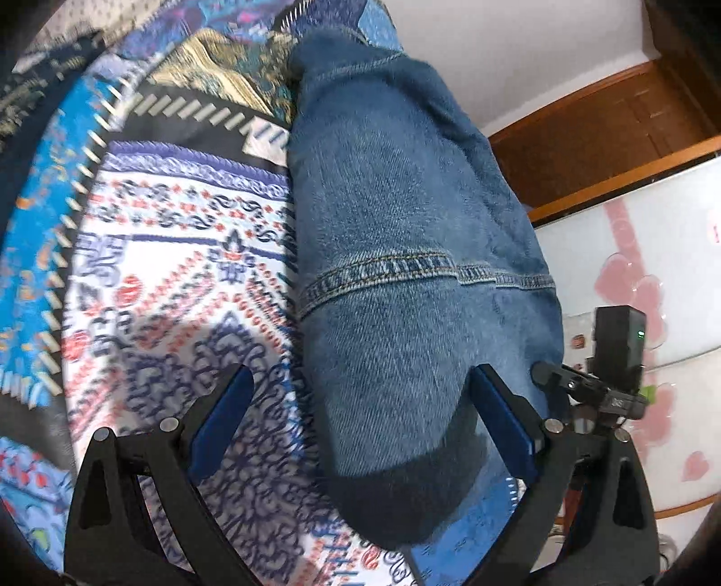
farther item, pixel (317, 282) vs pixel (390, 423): Pixel (317, 282)
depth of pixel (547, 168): 142.7 cm
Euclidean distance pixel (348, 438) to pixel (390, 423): 2.0 cm
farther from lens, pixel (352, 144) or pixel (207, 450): Pixel (352, 144)
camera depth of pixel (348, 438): 10.5 cm
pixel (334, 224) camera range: 12.8 cm
